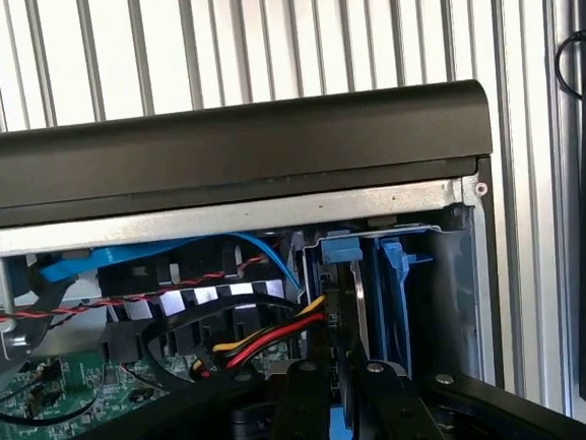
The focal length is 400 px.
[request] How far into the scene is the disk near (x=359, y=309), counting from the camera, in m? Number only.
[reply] 0.177
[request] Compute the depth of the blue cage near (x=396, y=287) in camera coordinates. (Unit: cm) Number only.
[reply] 19.8
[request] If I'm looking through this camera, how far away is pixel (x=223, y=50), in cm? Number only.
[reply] 32.3
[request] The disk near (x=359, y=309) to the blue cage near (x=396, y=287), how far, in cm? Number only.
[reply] 3.2
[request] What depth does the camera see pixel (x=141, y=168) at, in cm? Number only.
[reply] 15.3
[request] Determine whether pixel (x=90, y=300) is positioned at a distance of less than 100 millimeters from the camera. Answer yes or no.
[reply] no
